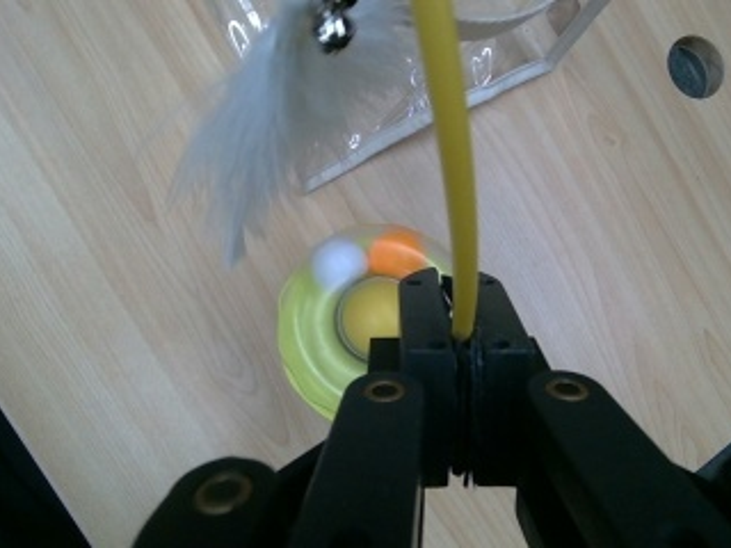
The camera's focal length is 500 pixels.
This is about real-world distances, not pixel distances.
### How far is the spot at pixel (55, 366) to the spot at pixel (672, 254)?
~0.412 m

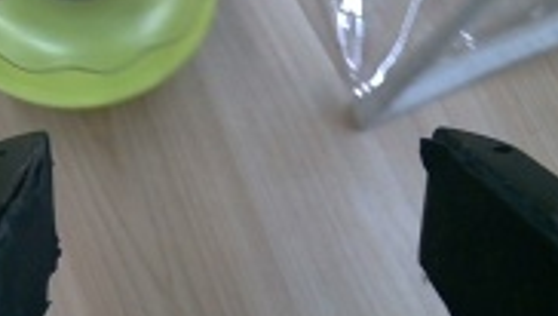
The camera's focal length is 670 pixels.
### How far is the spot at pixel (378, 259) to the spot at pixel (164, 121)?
~0.090 m

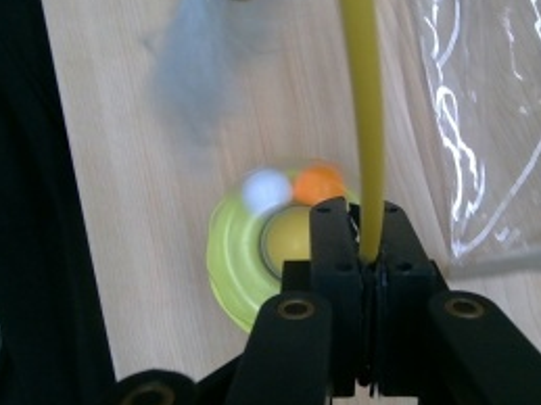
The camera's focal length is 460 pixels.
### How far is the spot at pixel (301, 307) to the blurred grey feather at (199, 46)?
~0.241 m

